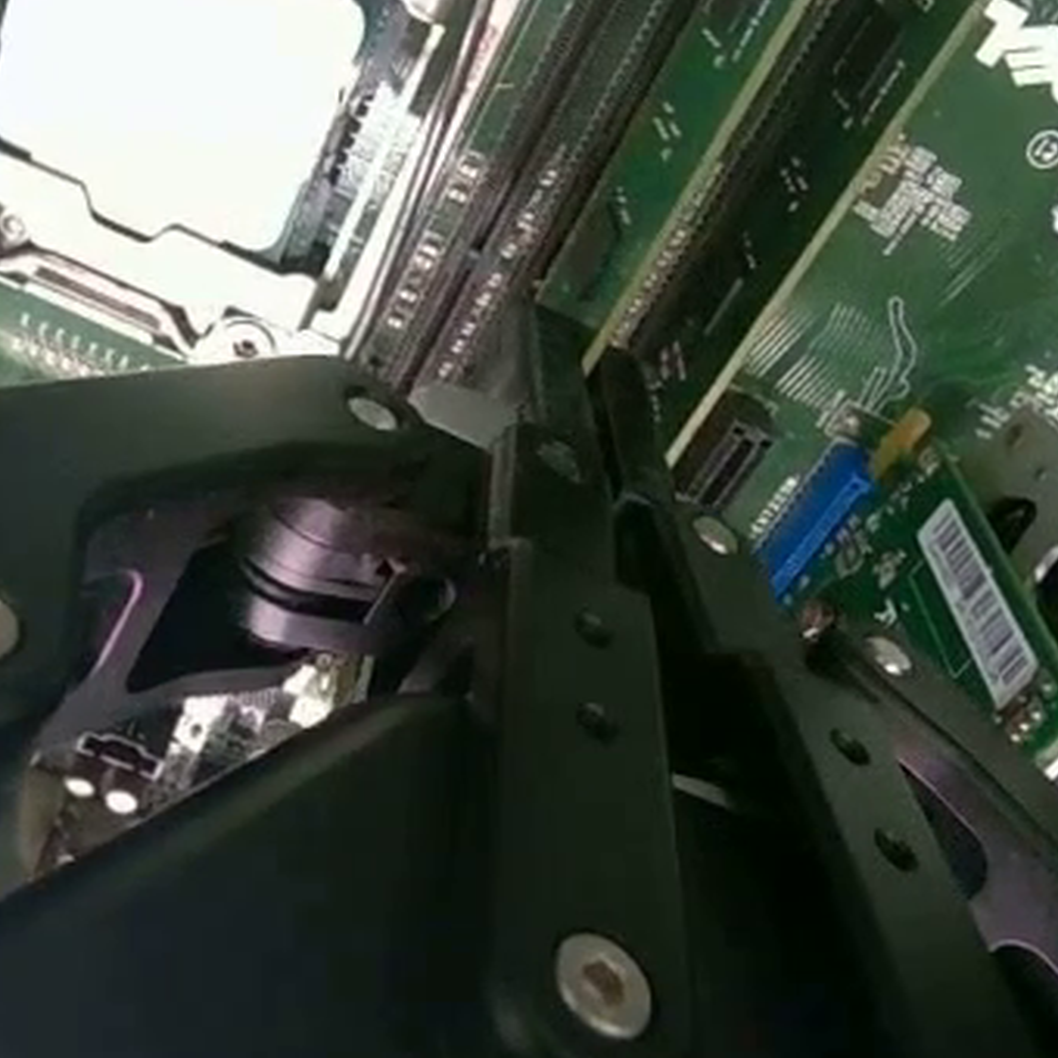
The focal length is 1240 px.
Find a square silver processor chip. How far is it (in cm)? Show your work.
Position in the image: (175, 66)
Edge pixels: (8, 3), (323, 143)
Size in the image = sqrt((323 - 8)**2 + (143 - 3)**2) = 345 px
True size ~ 4.4 cm
Depth = focal length * true size / size in the image = 1240 * 4.4 / 345 = 15.8 cm
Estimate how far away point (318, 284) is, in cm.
17.9
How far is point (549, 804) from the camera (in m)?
0.076
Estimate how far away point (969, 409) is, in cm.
18.7
